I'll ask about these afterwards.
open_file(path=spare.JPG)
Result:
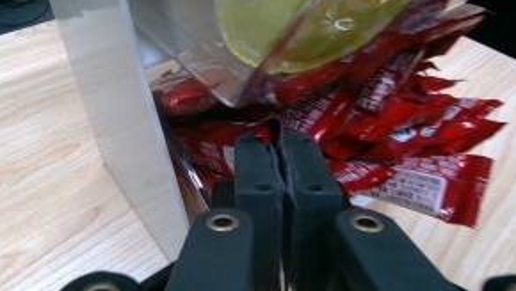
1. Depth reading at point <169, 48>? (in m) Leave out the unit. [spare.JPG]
0.106
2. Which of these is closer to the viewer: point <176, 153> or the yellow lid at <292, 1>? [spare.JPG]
yellow lid at <292, 1>
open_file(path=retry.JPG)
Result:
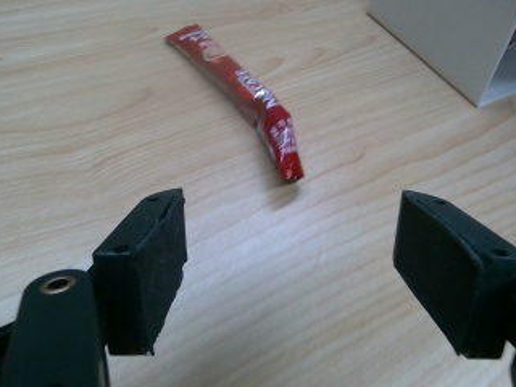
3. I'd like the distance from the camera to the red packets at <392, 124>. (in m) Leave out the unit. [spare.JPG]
0.134
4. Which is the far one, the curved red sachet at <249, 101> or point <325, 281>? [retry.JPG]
curved red sachet at <249, 101>
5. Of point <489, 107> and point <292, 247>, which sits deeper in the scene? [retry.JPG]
point <489, 107>
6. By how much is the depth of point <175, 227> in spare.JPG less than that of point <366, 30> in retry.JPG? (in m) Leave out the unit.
0.116
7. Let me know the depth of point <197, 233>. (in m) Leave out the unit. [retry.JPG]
0.160
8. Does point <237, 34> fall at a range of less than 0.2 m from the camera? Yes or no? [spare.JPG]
Yes.
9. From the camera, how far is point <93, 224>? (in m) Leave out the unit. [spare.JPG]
0.215
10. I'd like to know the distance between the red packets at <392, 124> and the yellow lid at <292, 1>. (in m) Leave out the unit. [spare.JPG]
0.073
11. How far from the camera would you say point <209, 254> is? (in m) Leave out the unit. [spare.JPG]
0.064
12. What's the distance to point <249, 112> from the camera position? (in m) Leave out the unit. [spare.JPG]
0.112
